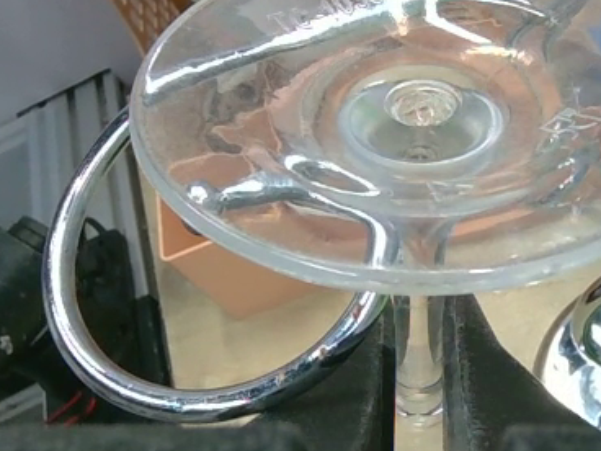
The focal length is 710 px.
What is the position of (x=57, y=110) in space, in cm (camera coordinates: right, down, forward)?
(-22.1, -10.7, 70.9)

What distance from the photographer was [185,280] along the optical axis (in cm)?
54.2

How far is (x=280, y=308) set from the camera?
49.2cm

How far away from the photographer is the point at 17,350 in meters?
0.42

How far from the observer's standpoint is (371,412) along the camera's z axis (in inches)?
3.18

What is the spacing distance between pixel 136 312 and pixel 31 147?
0.24 metres

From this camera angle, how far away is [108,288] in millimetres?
539

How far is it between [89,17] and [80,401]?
34.9 centimetres

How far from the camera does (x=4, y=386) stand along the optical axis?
455 millimetres

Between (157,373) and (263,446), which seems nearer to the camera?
(263,446)

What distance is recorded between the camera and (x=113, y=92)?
0.69m

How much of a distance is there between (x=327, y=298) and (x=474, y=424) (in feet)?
1.33

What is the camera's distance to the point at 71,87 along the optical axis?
0.72 metres

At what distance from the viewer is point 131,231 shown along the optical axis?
1.934 ft

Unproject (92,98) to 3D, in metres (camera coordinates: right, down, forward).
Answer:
(-0.188, -0.117, 0.700)

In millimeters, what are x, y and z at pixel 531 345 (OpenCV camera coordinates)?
(136, 71, 403)

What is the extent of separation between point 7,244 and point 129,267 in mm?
153

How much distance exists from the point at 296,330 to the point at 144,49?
230 millimetres

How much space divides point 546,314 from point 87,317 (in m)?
0.31
